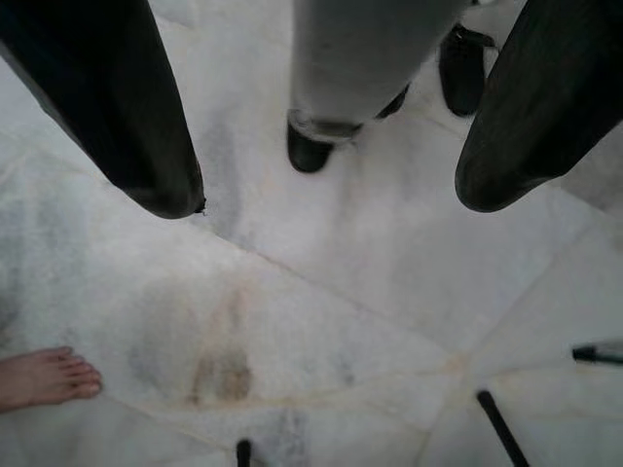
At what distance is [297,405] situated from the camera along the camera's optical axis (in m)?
0.643

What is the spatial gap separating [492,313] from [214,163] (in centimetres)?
52.7

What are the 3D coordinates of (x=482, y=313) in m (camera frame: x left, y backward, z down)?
(-0.290, -0.660, 0.127)

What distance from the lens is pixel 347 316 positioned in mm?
644

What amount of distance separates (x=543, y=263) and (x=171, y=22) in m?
0.728

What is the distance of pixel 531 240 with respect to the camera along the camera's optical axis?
0.659 m

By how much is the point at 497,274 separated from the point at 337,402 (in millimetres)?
347

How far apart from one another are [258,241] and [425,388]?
377mm

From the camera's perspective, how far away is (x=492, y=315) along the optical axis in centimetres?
66.2

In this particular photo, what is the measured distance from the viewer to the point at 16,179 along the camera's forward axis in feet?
1.976

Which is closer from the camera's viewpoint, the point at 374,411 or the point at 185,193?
the point at 185,193

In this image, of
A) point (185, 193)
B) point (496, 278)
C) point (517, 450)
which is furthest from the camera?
point (496, 278)

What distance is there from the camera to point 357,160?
2.059ft

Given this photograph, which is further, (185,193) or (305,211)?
(305,211)

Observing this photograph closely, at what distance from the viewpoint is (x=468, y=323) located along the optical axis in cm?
65.9

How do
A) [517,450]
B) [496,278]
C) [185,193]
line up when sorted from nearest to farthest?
[185,193], [517,450], [496,278]

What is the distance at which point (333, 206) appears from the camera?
631 mm

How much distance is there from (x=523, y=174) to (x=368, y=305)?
22.88 inches

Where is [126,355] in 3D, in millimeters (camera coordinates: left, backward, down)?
(299, -617, 186)

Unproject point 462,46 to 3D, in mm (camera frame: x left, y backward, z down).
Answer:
(-231, -593, -297)

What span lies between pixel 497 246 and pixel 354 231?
0.247 meters

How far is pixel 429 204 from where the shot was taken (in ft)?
2.102
